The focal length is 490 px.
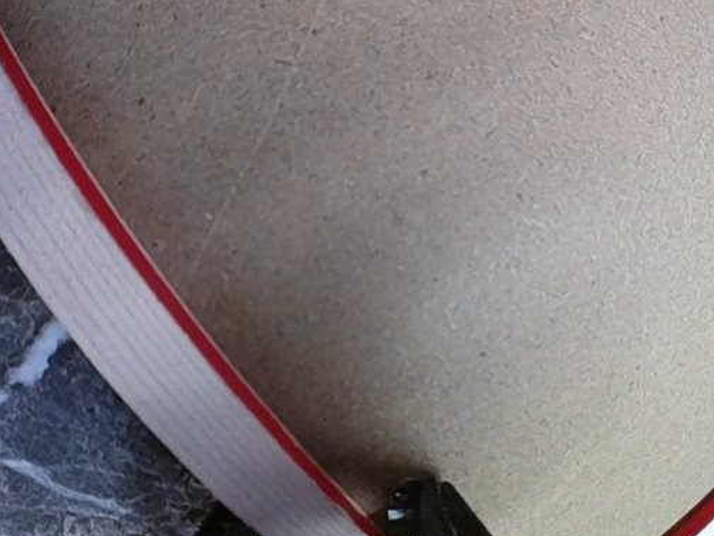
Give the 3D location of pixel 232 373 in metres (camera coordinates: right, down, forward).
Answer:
(-0.020, 0.018, 0.078)

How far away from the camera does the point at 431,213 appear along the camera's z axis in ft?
0.262

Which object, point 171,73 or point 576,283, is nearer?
point 171,73

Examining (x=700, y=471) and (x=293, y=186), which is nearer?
(x=293, y=186)

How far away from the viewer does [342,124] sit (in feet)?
0.241

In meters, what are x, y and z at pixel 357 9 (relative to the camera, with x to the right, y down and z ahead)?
(0.001, -0.040, 0.069)

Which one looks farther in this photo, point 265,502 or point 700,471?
point 700,471

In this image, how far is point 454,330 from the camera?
8.6 cm

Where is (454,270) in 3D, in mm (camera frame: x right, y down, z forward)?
(17, 1, 83)

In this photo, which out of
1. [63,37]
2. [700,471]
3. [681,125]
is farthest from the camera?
[700,471]

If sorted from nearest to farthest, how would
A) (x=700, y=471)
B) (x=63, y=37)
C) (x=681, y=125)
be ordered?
1. (x=63, y=37)
2. (x=681, y=125)
3. (x=700, y=471)

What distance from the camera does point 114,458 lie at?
0.092m

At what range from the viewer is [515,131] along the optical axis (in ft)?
0.260

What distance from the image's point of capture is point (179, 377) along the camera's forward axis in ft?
0.230

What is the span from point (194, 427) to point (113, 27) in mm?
65

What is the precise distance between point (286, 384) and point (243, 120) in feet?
0.148

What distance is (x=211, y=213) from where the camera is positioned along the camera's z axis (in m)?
0.073

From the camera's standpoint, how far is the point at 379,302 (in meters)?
0.082

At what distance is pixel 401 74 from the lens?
0.073m

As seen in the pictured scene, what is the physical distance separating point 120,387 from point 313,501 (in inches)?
1.52

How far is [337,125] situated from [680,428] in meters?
0.117

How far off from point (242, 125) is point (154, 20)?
0.022 m
